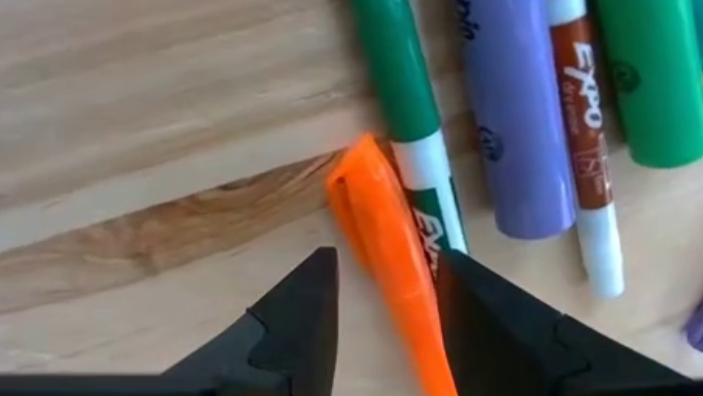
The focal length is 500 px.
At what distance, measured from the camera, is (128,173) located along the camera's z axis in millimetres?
105

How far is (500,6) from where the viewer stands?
0.10 meters

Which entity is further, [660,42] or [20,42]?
[660,42]

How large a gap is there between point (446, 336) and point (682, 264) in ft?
0.38

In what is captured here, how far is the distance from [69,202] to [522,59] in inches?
3.91

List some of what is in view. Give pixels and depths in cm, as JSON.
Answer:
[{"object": "orange marker", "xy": [377, 221], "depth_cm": 11.8}]

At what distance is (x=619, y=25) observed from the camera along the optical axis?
0.11 meters

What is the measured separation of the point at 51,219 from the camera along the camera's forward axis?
104 millimetres

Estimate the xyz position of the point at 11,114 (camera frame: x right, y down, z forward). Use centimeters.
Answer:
(-6.5, -1.6, 9.5)

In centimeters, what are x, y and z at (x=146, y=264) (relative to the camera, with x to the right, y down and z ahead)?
(-4.6, 1.5, 11.4)

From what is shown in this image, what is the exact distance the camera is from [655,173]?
0.15m

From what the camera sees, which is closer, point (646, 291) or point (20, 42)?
point (20, 42)

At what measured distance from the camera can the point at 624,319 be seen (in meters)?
0.17

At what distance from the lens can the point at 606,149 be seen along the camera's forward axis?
12.8 cm

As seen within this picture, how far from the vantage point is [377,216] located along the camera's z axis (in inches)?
4.61

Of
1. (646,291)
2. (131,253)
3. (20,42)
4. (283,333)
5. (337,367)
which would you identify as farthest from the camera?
(646,291)

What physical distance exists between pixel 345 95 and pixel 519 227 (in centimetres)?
5.4

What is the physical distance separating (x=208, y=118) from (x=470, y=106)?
0.200ft
